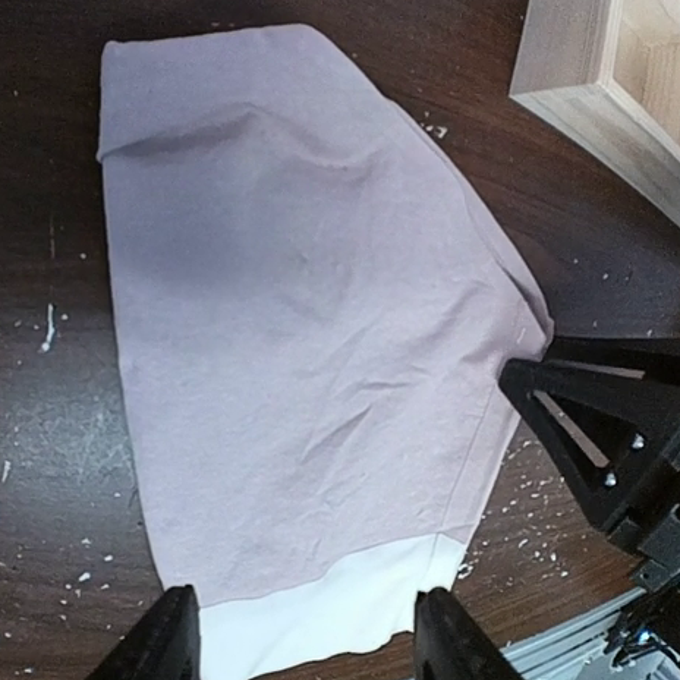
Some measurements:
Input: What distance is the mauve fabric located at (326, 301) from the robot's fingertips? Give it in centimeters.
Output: 10.6
